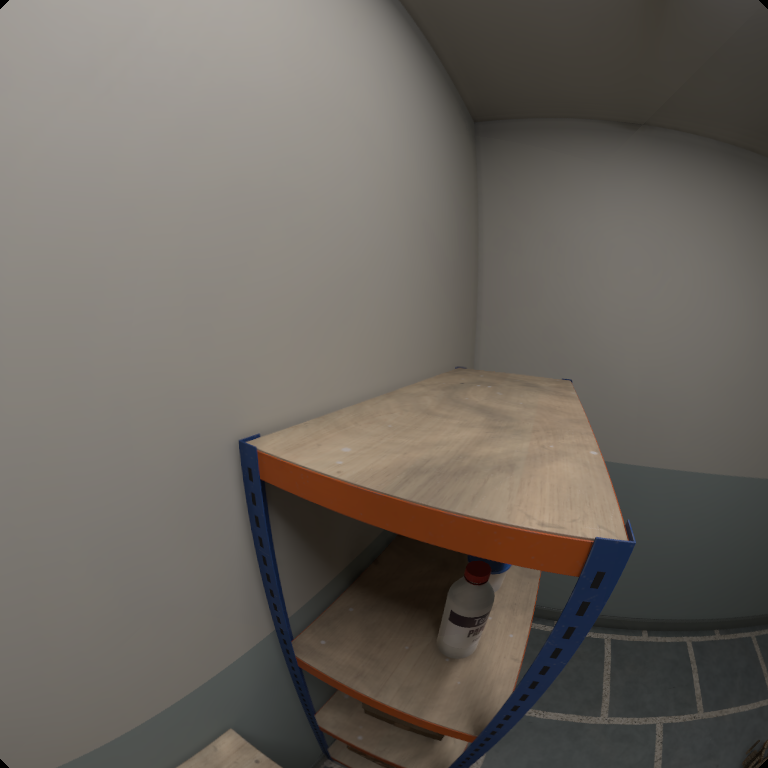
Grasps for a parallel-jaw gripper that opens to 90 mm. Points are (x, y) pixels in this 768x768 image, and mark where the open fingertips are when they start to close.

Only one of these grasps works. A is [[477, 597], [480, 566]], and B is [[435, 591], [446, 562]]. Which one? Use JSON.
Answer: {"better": "A", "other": "misses"}

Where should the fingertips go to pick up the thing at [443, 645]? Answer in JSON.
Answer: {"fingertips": [[455, 576], [492, 575]]}

